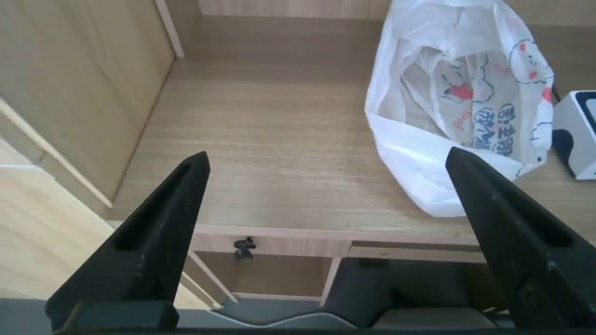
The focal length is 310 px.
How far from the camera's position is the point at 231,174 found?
421 mm

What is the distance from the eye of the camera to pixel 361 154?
0.44m

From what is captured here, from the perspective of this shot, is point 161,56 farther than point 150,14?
Yes

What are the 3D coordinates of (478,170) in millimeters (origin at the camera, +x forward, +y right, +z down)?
(111, 65, -1)

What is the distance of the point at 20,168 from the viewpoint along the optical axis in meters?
0.30

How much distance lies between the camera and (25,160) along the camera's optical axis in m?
0.29

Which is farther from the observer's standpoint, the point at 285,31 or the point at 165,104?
the point at 285,31

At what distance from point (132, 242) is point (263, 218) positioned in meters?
0.30

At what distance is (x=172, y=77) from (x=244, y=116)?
6.39 inches

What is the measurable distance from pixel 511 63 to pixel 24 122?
59.6 cm

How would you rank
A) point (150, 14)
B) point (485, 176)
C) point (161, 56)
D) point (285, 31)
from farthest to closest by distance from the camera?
1. point (285, 31)
2. point (161, 56)
3. point (150, 14)
4. point (485, 176)

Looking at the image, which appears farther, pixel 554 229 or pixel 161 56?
pixel 161 56

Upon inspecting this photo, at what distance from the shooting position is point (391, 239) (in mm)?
388

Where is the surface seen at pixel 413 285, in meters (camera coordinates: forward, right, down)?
(1.027, 0.384, 0.370)

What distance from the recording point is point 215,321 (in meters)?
0.95

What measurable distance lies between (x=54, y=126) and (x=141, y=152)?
0.460ft

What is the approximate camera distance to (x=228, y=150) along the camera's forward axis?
44.4 centimetres

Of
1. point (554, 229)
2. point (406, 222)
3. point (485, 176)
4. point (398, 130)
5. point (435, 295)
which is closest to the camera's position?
point (554, 229)

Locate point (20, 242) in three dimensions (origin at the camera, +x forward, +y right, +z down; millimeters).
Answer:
(472, -433, 104)

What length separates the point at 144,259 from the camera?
0.08 metres

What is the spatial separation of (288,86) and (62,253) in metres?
0.47

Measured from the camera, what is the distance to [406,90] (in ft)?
1.67

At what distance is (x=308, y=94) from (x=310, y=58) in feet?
0.32
